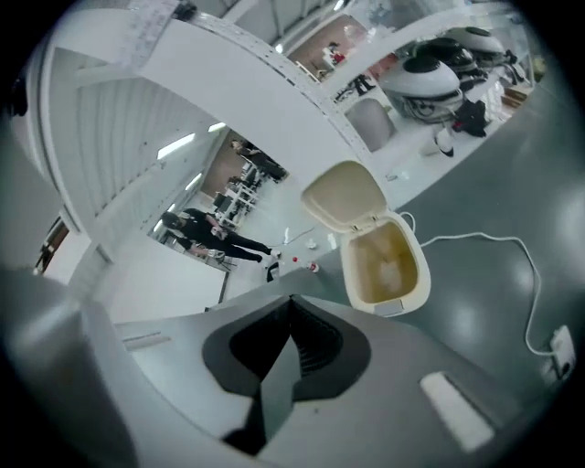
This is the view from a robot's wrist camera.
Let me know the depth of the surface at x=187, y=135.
2.18 meters
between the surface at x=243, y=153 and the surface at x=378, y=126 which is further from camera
the surface at x=243, y=153
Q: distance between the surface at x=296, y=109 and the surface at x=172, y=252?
4.27 meters
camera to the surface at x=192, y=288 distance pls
2.98 meters
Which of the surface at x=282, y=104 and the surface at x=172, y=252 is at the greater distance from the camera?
the surface at x=172, y=252
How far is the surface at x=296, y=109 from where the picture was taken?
0.32 meters
